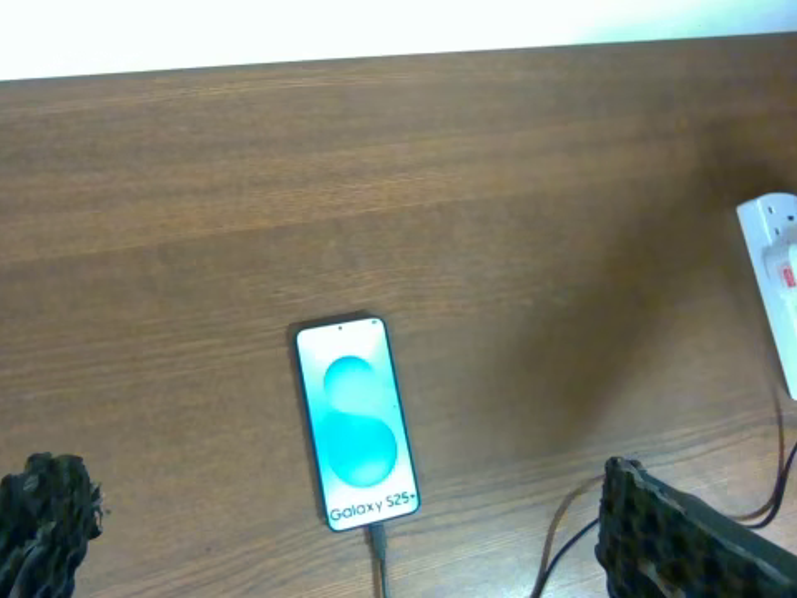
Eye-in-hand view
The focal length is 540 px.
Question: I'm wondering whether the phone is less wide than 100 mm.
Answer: yes

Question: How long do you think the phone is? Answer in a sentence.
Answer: It's 155 mm long.

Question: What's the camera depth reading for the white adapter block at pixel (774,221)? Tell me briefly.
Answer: Estimated at 535 mm.

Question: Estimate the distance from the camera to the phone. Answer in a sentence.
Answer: That's 424 mm.

